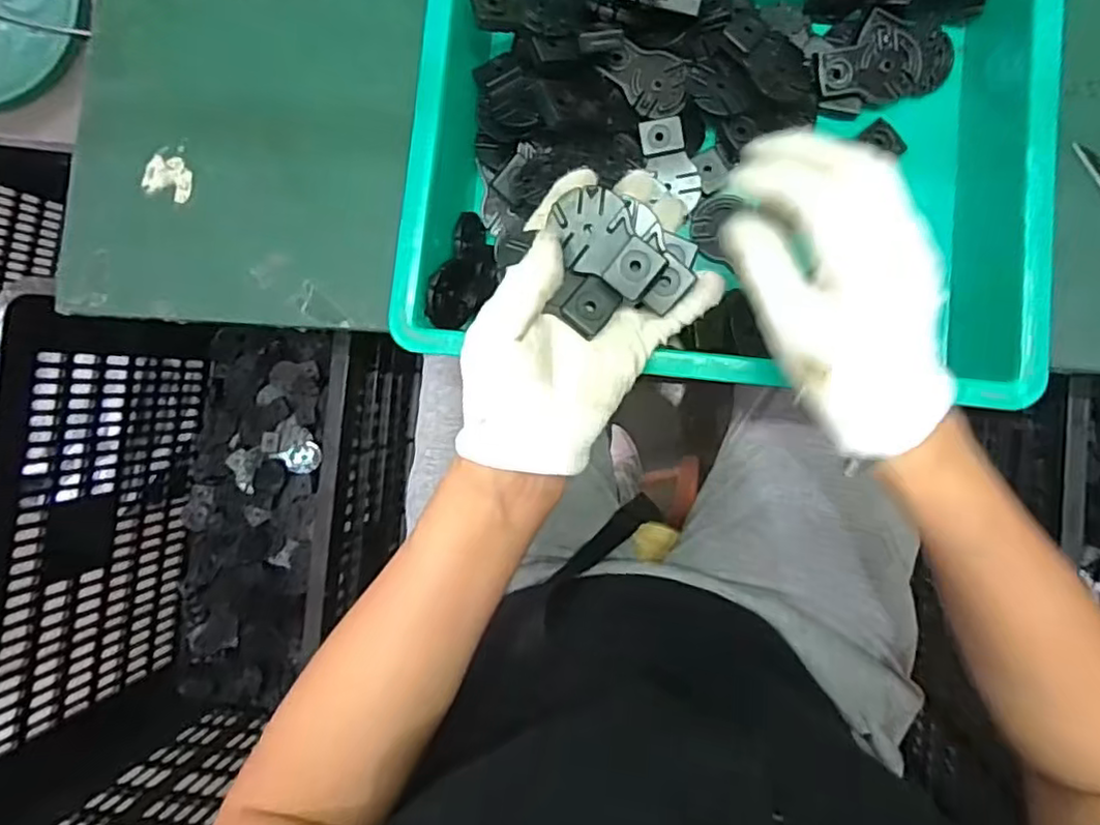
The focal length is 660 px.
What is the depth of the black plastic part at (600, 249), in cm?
32.1
